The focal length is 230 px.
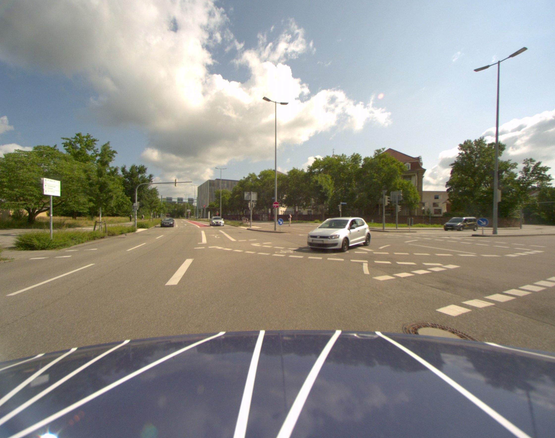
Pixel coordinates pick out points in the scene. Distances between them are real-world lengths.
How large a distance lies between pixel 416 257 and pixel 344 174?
5862 centimetres

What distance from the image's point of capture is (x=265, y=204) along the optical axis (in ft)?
258

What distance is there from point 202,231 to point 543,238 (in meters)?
27.4

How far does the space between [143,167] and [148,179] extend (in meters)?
6.36

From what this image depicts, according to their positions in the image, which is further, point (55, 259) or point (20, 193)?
point (20, 193)

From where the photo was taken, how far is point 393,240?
14377 mm

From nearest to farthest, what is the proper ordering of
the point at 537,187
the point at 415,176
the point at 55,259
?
the point at 55,259, the point at 537,187, the point at 415,176

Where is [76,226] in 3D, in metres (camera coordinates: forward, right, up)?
(23.92, -22.76, -0.81)

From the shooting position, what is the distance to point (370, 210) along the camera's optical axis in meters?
62.1

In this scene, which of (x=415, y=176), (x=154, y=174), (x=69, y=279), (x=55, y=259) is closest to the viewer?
(x=69, y=279)

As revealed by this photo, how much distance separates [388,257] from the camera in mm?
8983

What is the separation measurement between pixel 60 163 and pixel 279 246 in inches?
882

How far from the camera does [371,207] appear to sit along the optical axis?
203ft

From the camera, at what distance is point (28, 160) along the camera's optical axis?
61.3 feet

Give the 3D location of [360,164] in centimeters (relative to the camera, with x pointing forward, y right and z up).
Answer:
(6220, 2202, 1470)

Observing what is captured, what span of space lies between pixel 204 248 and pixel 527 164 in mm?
74794

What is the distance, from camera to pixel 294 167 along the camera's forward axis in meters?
67.3

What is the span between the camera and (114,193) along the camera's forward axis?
15720mm

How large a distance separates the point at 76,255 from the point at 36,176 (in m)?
15.5

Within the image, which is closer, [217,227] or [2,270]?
[2,270]

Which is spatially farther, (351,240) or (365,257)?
(351,240)

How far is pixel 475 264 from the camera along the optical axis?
309 inches

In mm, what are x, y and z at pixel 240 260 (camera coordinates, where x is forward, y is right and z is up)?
(8303, -1387, -1546)
